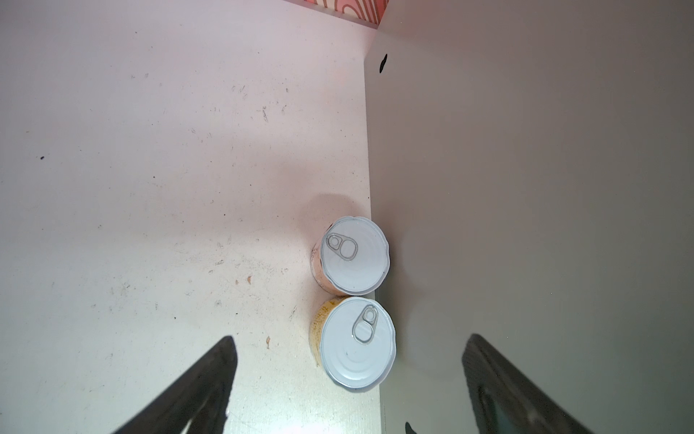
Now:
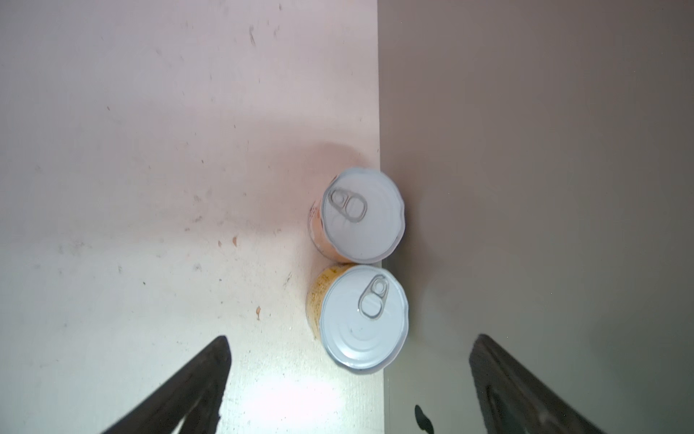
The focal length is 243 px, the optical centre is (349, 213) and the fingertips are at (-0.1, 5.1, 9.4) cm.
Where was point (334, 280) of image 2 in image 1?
[332, 310]
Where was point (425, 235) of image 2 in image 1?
[408, 269]
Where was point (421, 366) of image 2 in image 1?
[411, 387]
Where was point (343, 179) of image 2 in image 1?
[338, 225]
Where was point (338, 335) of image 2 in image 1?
[336, 358]
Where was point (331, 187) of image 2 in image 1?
[328, 232]
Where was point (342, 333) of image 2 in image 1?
[339, 357]
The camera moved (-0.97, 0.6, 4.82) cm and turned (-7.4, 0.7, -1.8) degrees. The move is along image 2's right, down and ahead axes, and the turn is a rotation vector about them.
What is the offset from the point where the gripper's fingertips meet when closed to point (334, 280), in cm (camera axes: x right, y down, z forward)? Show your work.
Same point in image 1: (332, 310)
Lens distortion: small
With the camera's turn undone = (332, 310) rotated by (7.4, -0.7, 1.8) degrees = (327, 275)
Shift in x = 327 - 334 = -7 px, too small to triangulate
Estimated depth ~ 18.5 cm
Right of the camera ~ -1.1 cm
Down from the camera ~ 4.8 cm
Offset = (right, down, depth) - fingertips = (-1.1, 4.8, 18.5) - (-0.1, 5.1, 9.4) = (-1.0, -0.3, 9.1) cm
Between the fingers? no
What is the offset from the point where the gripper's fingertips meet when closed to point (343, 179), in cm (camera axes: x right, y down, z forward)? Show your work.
Same point in image 1: (338, 225)
Lens distortion: small, but non-square pixels can throw off triangulation
Estimated depth ~ 20.1 cm
Right of the camera ~ -0.5 cm
Down from the camera ~ -2.6 cm
Offset = (right, down, depth) - fingertips = (-0.5, -2.6, 20.1) - (-0.1, 5.1, 9.4) = (-0.4, -7.7, 10.7) cm
Between the fingers? no
